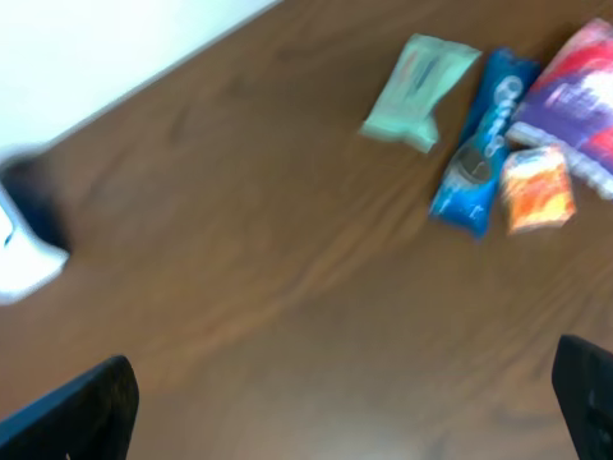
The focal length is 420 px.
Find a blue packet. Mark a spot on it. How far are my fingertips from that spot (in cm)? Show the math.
Where the fingertips would meet: pixel (331, 380), depth: about 9.5 cm
Blue packet: pixel (468, 191), depth: about 41.0 cm
Forward = object depth - fingertip depth = 41.0 - 9.5 = 31.5 cm
Right of the fingertips: about 13.5 cm
Down from the fingertips: about -7.2 cm
Distance = sqrt(forward^2 + right^2 + down^2) = sqrt(31.5^2 + 13.5^2 + (-7.2)^2) = 35.0 cm
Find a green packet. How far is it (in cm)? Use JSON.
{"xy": [436, 59], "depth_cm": 44.2}
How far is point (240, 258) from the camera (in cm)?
46.6
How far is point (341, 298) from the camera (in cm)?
43.7
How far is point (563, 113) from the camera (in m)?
0.388
